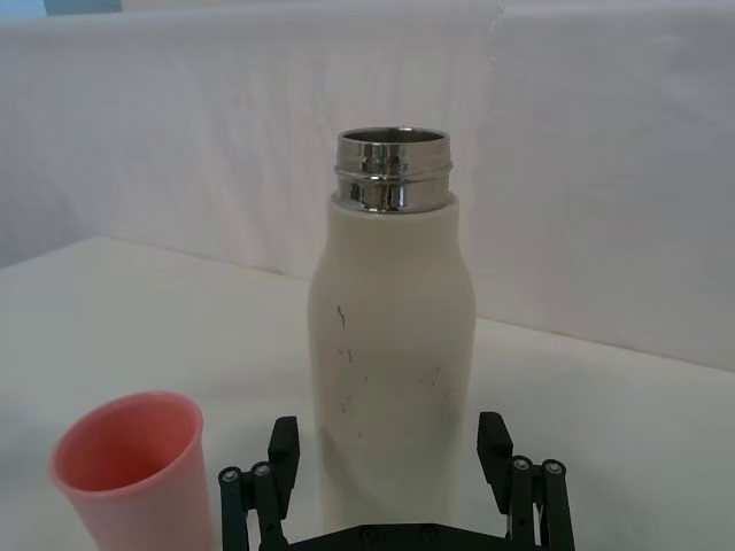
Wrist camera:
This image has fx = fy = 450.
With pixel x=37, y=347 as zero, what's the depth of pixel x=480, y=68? About -0.071 m.
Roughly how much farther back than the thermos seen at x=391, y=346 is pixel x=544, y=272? 0.277 m behind.
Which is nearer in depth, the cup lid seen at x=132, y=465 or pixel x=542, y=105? That would be the cup lid seen at x=132, y=465.
